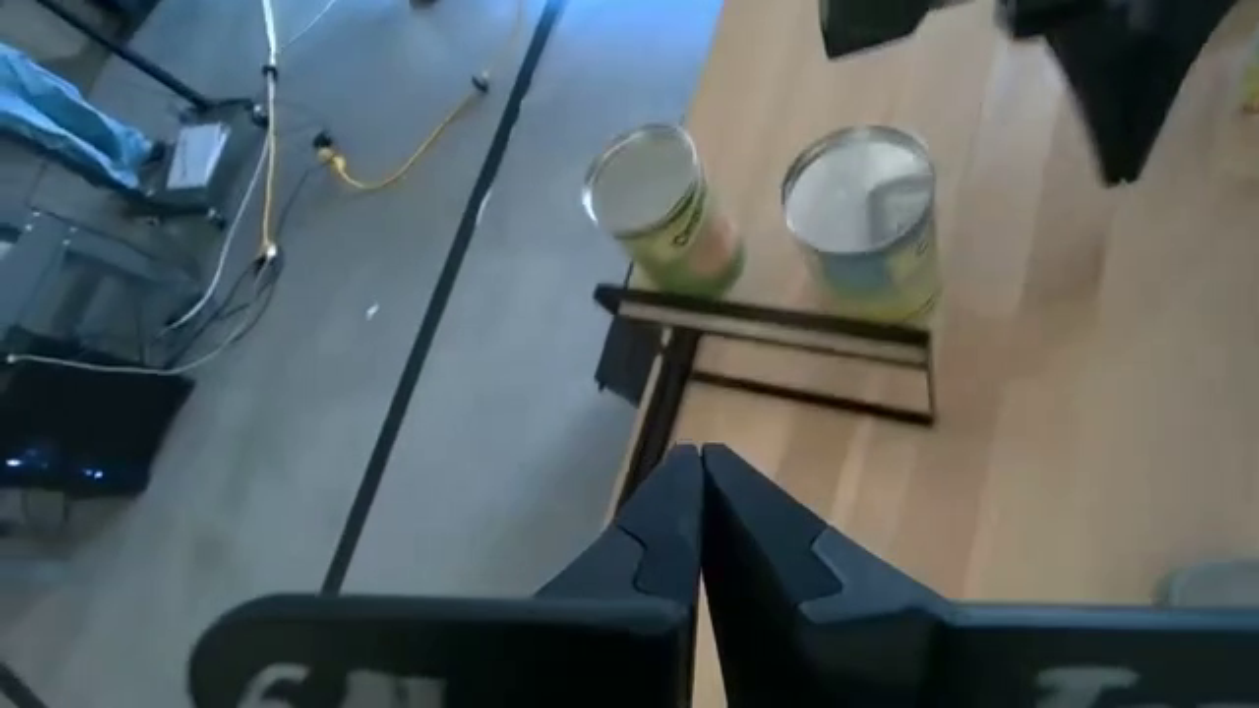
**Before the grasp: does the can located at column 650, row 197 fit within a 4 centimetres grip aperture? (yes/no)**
No.

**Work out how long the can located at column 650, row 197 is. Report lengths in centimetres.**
10.4 centimetres.

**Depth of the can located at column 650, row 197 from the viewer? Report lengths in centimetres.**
34.1 centimetres.

